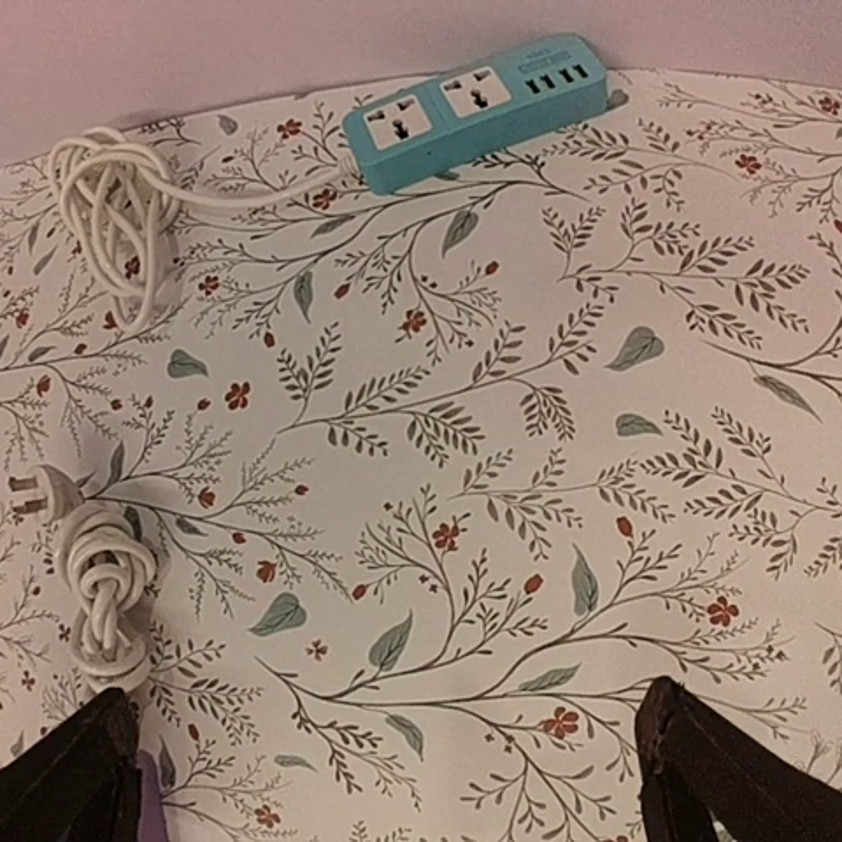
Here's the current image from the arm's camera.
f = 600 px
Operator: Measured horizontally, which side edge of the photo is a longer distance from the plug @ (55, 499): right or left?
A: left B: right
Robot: B
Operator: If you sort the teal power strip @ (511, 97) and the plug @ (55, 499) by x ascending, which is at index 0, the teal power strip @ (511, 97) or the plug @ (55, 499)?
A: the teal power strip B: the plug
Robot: B
